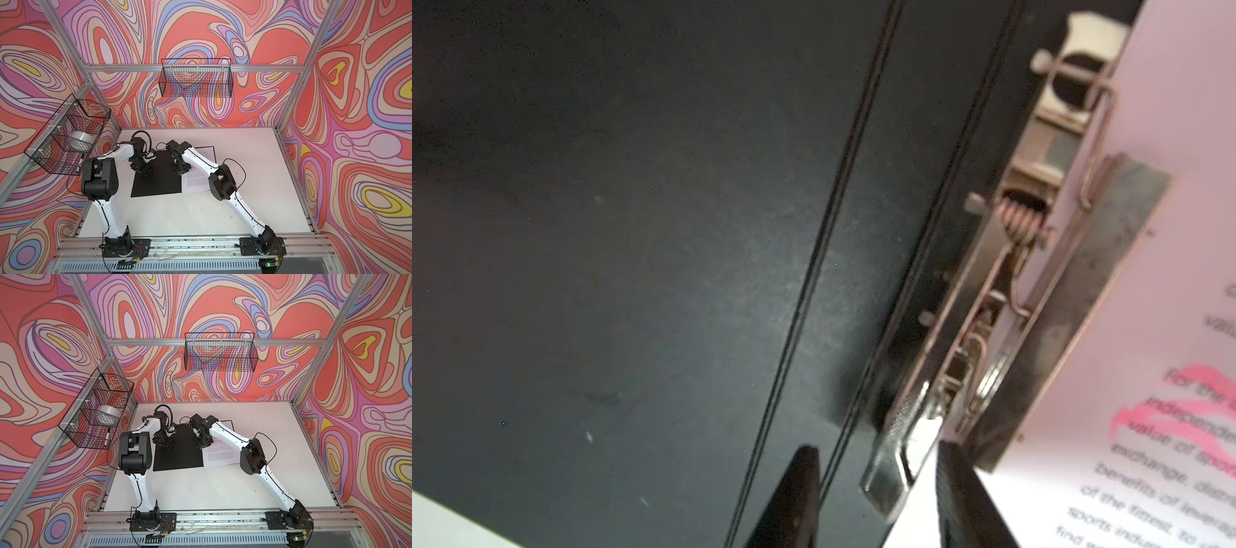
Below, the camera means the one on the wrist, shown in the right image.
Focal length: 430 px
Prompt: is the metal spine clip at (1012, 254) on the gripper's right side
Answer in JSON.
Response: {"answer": true}

